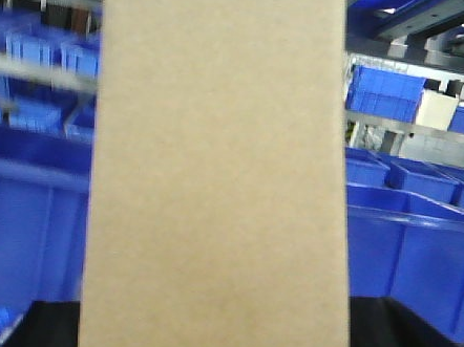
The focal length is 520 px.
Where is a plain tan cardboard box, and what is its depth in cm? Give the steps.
Pixel: (213, 342)
Edges: (91, 208), (343, 208)
Apparent span = 343 - 91 = 252 px
Real span ≈ 4.4 cm
Distance = focal length · real span / apparent span = 520 · 4.4 / 252 = 9.1 cm
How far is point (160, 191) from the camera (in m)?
0.09
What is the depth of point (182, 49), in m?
0.09
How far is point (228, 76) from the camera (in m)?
0.09
